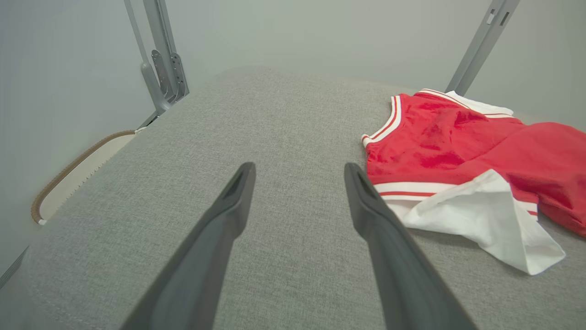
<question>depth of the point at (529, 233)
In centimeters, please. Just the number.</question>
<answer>18.7</answer>
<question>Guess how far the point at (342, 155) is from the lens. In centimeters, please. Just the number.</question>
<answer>26.5</answer>
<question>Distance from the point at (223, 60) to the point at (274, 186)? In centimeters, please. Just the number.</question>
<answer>72.0</answer>
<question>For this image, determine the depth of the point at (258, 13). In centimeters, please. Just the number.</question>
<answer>68.0</answer>
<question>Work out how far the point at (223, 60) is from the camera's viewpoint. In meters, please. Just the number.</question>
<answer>0.796</answer>
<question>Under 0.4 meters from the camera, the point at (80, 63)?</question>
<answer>no</answer>
